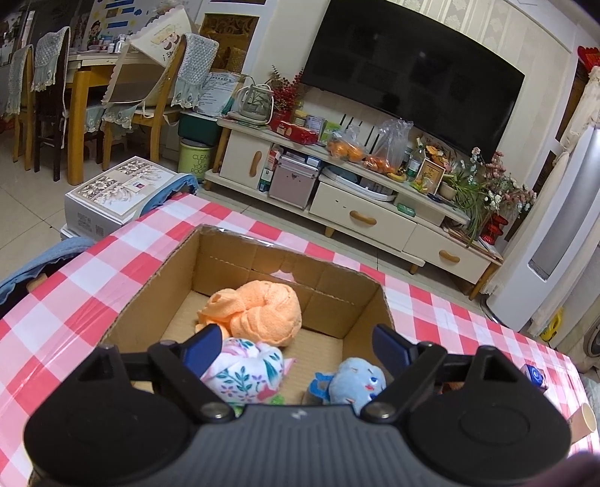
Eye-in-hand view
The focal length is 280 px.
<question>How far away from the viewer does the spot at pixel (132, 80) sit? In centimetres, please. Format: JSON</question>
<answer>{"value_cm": 95.9}</answer>
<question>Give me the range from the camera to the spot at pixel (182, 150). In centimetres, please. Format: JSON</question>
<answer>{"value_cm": 134.7}</answer>
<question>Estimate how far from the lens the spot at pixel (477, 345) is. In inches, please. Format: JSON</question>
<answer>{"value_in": 15.7}</answer>
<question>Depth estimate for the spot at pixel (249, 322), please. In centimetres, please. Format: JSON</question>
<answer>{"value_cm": 24.9}</answer>
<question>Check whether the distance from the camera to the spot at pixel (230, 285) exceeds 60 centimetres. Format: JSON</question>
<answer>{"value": false}</answer>
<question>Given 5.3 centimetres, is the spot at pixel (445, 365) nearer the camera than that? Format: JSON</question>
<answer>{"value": false}</answer>
